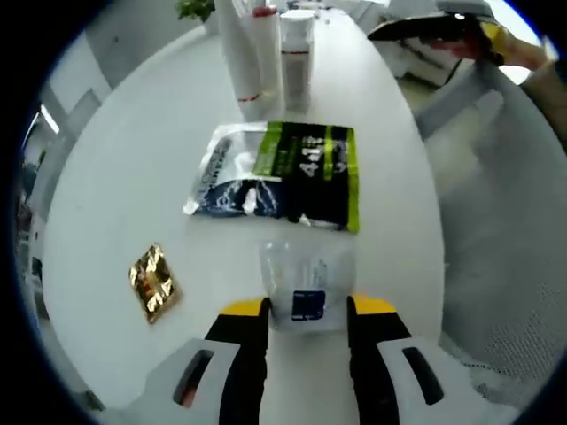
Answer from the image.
(1) Estimate how far from the lens the surface at (x=384, y=249) is.
Solution: Looks like 0.146 m.
(2) Which is nearer to us in this shot, the surface at (x=265, y=149) or the surface at (x=188, y=104)?
Solution: Closer: the surface at (x=265, y=149)
(3) Using depth, how far is the surface at (x=336, y=142) from the surface at (x=427, y=170)?
Solution: Roughly 0.109 m in a straight line.
(4) closest to cam between the surface at (x=410, y=297) and the surface at (x=275, y=82)?
Solution: the surface at (x=410, y=297)
(5) Tell me how far it is between the surface at (x=410, y=297) and the surface at (x=188, y=104).
Solution: Roughly 0.378 m.
